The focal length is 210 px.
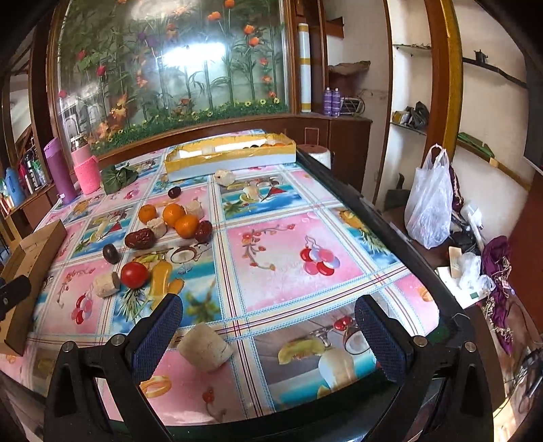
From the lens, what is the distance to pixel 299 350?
143mm

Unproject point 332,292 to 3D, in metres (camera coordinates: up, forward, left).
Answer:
(-0.054, 0.184, -0.060)

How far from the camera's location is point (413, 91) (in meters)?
0.792

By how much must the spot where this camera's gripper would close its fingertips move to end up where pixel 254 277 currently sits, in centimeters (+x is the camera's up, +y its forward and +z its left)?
(-0.7, 7.7, 1.6)

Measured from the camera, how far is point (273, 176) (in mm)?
396

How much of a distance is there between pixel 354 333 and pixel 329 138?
1.478 meters

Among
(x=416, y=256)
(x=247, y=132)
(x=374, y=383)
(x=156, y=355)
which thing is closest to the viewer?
(x=156, y=355)

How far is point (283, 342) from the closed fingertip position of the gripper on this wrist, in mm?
54

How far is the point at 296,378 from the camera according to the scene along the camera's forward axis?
4.91 inches

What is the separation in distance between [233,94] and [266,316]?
1.509 m

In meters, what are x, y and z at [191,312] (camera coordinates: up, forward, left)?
(-0.073, 0.174, 0.072)

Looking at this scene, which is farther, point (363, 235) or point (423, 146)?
point (423, 146)

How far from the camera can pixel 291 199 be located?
32.4 cm

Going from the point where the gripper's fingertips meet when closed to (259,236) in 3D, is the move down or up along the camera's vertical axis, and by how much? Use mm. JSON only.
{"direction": "up", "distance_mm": 34}

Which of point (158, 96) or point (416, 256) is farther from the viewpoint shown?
point (158, 96)

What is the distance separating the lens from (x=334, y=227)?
0.859 ft

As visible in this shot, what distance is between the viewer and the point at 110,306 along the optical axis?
17.3 cm

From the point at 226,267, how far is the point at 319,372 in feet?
0.463

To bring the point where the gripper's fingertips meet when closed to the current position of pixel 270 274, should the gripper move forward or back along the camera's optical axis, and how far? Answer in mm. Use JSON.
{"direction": "forward", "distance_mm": 79}

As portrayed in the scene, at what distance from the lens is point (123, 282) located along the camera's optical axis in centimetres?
18.4

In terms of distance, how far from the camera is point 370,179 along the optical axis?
1.563m

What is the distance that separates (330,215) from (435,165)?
0.792 m

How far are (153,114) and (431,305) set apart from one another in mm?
1629

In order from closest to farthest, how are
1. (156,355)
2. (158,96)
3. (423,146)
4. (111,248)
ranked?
(156,355) → (111,248) → (423,146) → (158,96)

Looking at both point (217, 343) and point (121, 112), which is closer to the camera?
point (217, 343)

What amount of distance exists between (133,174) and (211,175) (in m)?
0.277

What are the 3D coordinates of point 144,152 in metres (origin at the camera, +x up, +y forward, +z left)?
(0.556, 1.153, 0.841)
